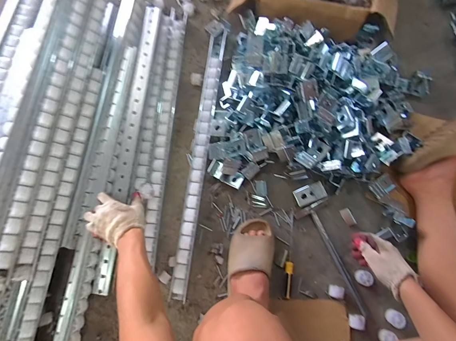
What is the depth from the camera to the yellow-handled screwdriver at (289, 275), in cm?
67.5
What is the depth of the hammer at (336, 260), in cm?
69.0
